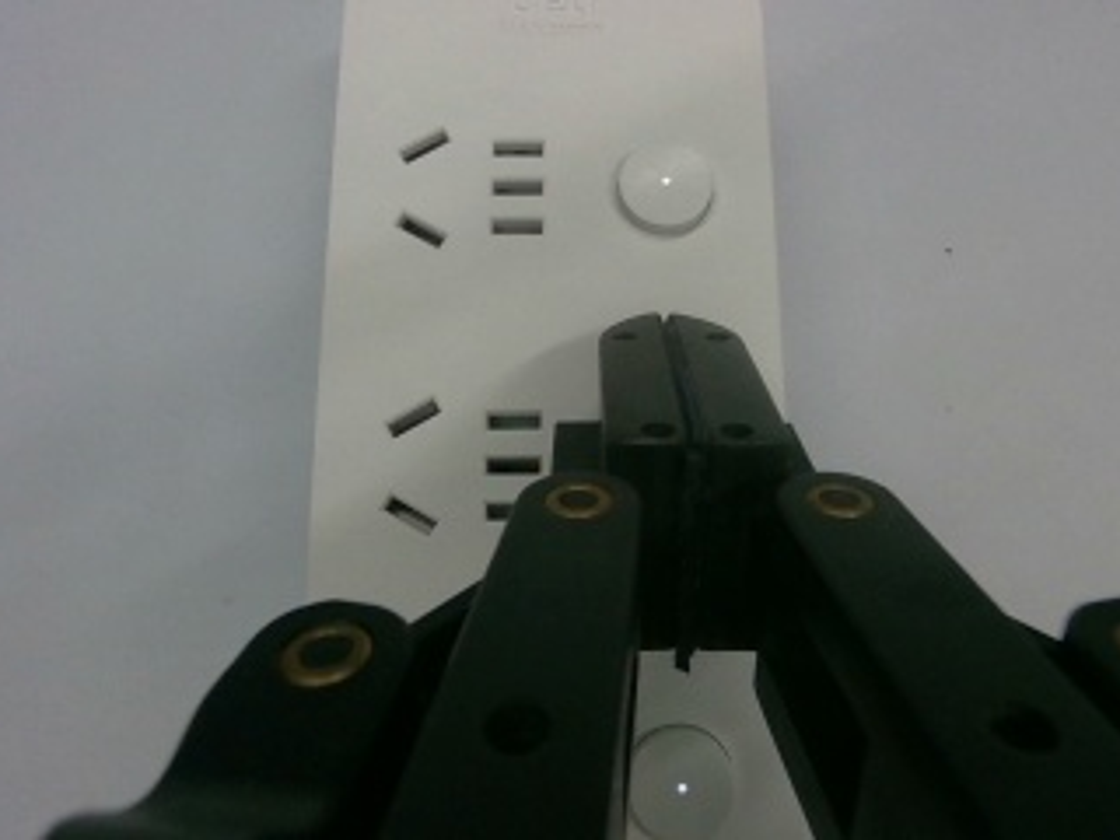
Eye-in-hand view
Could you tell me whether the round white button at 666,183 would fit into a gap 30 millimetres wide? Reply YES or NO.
YES
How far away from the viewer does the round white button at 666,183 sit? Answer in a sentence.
The camera is 114 millimetres from the round white button at 666,183.
